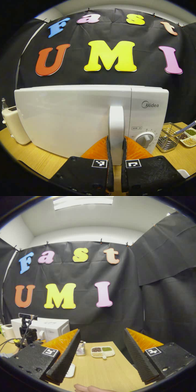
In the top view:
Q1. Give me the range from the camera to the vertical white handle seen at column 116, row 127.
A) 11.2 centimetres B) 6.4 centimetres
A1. A

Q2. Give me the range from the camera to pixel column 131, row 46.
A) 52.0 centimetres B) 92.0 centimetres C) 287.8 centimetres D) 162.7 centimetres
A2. A

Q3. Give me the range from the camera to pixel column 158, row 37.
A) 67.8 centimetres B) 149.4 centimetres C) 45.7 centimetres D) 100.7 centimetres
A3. C

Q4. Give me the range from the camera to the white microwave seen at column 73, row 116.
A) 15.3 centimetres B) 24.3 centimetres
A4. A

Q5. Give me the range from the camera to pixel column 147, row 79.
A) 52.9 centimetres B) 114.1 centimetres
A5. A

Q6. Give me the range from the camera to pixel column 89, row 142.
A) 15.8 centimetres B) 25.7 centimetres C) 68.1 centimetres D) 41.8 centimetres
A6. A

